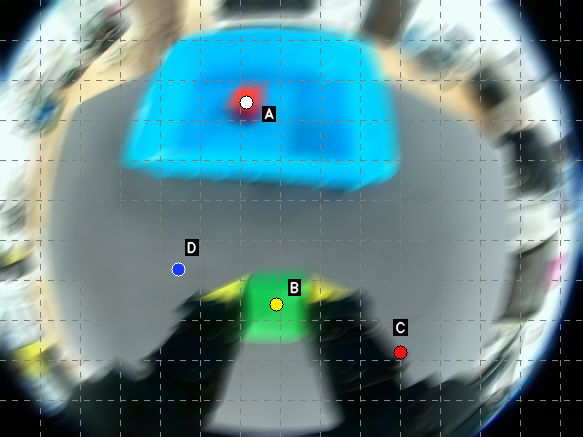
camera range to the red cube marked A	16.8 centimetres
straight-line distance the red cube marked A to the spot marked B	17.8 centimetres
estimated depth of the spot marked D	18.9 centimetres
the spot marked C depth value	17.8 centimetres
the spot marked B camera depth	9.7 centimetres
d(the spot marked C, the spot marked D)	31.3 centimetres
